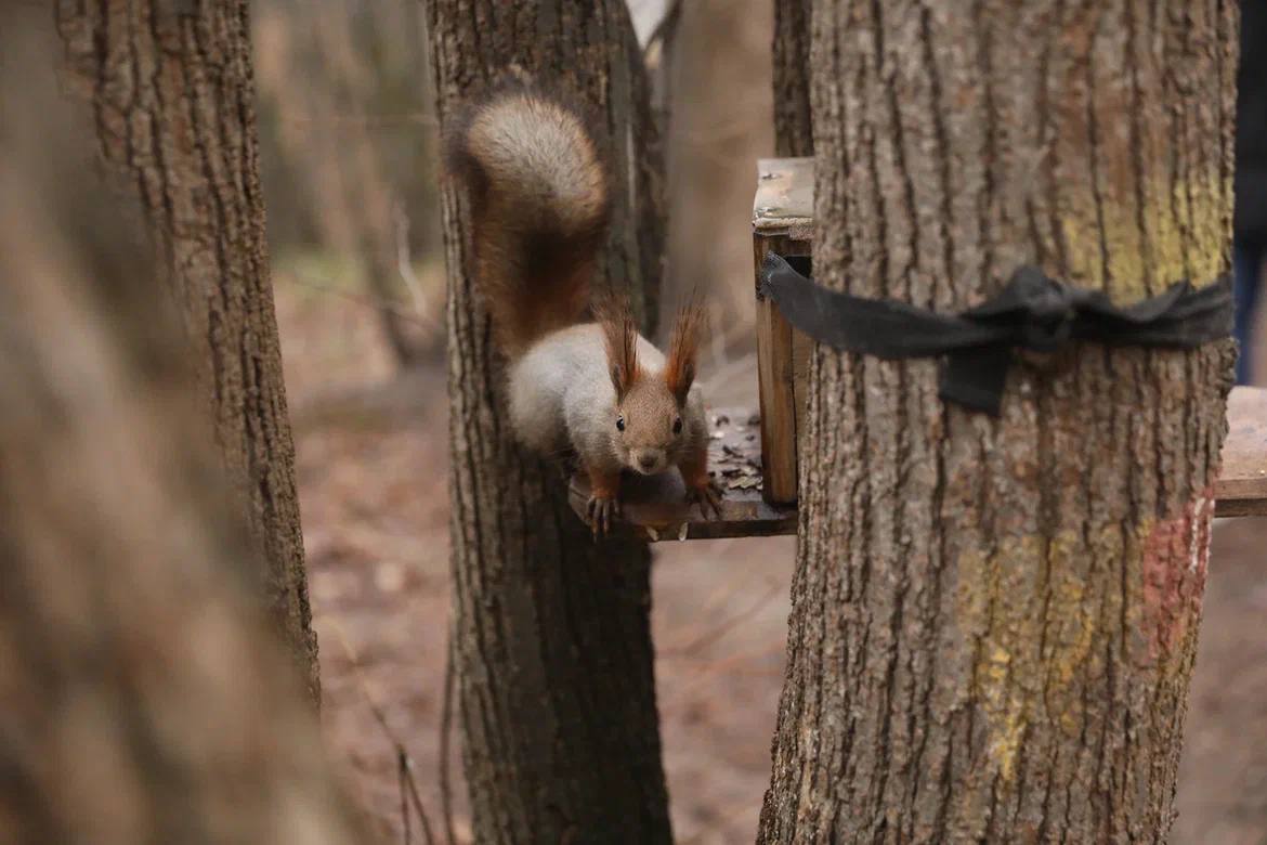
Q1. Please report the distance between the lens and the wooden plank at [774, 394].
A1. It's roughly 114.6 cm from the lens.

Q2. Taking depth into account, what's the distance between point [618, 684] and the squirrel at [551, 299]?
A2. roughly 28.7 cm

Q3. How far from the wooden plank at [774, 394] is point [47, 642]?
A3. Roughly 54.9 cm in a straight line.

Q4. When you look at this photo, can you tell me which of the two, point [47, 642] or the squirrel, is positioned farther away from the camera that took it?
A4. The squirrel is further.

Q5. Which is nearest the camera out of point [618, 684] and point [998, 572]?
A5. Point [998, 572] is the nearer one.

Q6. Estimate depth: point [839, 644].
A6. 98.2 cm.

Q7. Please give distance of point [839, 644] from point [998, 572].
A7. I get 9.3 cm.

